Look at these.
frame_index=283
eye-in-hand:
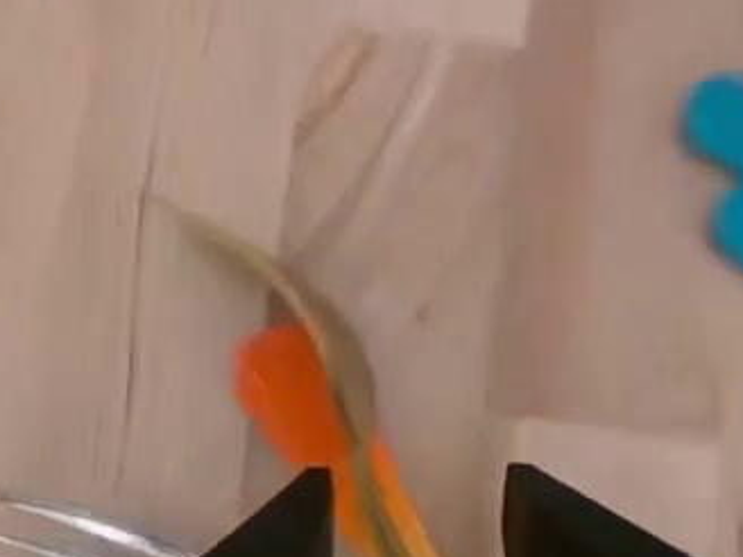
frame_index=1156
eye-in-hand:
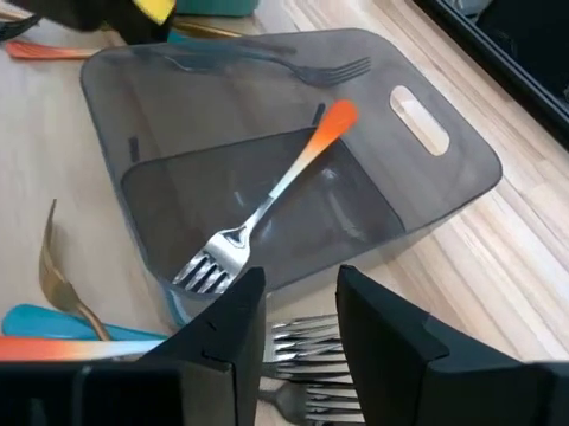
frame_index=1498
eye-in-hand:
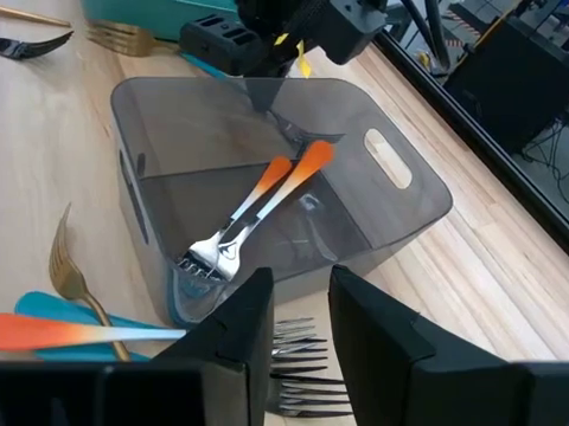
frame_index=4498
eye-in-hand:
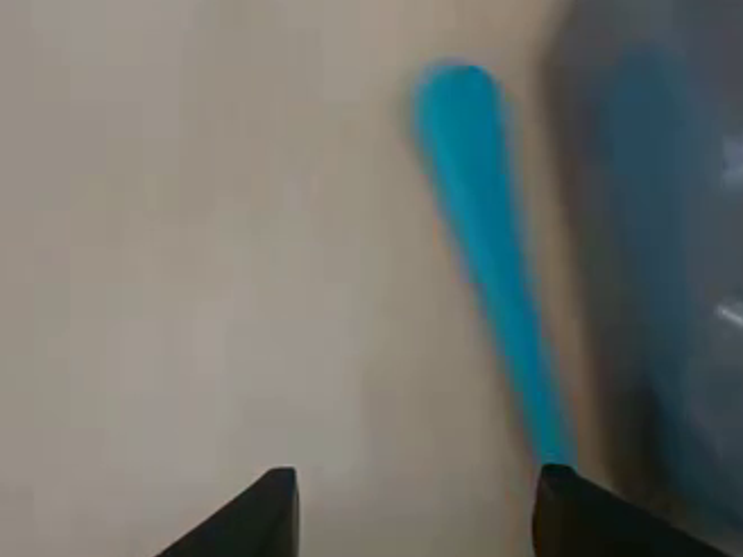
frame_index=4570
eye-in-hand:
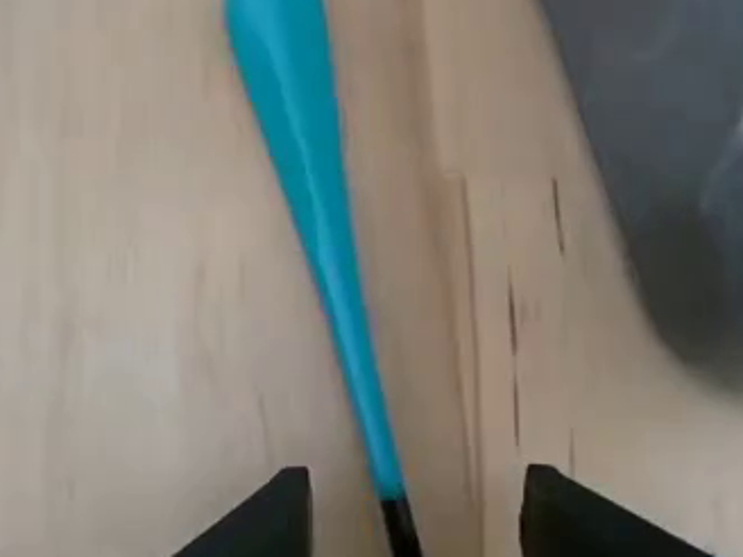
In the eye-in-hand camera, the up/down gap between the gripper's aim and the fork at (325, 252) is 0.030 m up.
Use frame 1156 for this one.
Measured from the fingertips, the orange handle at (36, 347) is 0.136 m away.
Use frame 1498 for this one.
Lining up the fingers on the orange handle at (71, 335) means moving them 0.111 m left and 0.070 m down.
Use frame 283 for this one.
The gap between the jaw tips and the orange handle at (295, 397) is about 0.044 m.
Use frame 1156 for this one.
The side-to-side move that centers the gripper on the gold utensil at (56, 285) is 0.115 m left.
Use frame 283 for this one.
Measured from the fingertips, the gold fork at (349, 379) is 0.041 m away.
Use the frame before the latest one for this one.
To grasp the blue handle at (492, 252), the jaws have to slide right.
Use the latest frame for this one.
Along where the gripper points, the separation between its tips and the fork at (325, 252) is 0.028 m.
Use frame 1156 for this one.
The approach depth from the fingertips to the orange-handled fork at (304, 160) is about 0.170 m.
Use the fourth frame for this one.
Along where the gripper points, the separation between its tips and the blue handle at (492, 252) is 0.045 m.
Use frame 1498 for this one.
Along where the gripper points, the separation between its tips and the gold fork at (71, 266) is 0.093 m.
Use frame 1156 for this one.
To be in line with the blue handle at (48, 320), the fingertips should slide 0.118 m left.
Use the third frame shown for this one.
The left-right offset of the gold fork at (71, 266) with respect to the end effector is 0.120 m left.
